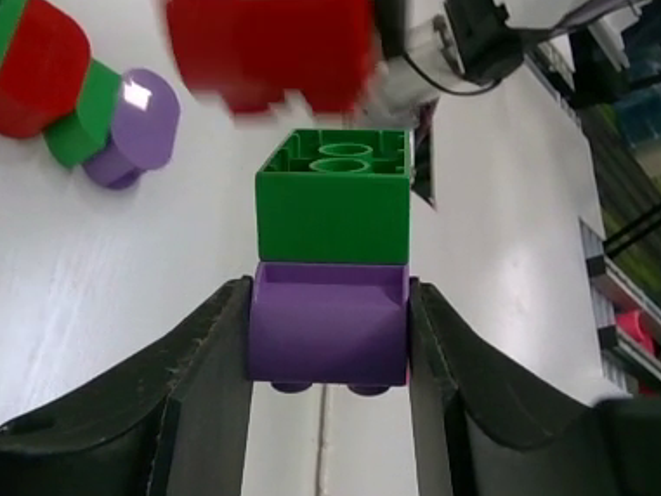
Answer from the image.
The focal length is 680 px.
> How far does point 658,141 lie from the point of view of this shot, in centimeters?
459.9cm
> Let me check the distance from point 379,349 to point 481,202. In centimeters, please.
61.8cm
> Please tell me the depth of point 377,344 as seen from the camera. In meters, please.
0.133m
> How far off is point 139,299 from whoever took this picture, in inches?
14.5in
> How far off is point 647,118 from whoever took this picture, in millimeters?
4563mm
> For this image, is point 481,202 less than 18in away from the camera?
Nope
